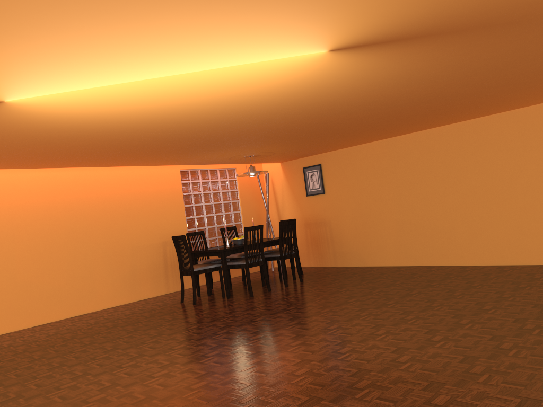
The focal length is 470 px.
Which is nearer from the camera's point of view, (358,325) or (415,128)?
(358,325)

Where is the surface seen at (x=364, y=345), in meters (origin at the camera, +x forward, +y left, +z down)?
(3.04, -0.60, 0.92)

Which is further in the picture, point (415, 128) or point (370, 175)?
point (370, 175)

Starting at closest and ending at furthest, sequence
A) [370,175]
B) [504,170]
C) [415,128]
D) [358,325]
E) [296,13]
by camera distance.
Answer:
1. [296,13]
2. [358,325]
3. [504,170]
4. [415,128]
5. [370,175]

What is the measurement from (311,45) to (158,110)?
1.32 meters

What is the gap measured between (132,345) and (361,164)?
405cm

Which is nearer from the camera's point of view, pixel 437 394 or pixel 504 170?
pixel 437 394

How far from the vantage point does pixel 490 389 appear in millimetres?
2156

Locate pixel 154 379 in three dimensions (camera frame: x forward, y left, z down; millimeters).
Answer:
(2905, 722, 1086)

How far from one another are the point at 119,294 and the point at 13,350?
1836 millimetres

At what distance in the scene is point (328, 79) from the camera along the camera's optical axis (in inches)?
116

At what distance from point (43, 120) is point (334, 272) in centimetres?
440

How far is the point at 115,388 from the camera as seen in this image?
282 centimetres

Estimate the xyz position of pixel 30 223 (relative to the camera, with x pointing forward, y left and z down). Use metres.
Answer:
(5.33, 2.73, 0.23)

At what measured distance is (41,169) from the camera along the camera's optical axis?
547 centimetres

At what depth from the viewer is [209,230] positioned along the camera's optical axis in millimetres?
7094

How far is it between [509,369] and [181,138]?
3.19m

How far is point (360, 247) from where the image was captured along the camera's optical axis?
671 centimetres

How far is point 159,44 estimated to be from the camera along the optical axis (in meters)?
2.03

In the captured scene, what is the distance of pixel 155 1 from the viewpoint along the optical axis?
1641 millimetres

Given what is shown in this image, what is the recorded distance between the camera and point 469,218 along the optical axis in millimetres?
5592

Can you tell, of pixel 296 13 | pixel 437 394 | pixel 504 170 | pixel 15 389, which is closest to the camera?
pixel 296 13

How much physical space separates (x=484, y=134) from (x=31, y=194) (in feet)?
17.2
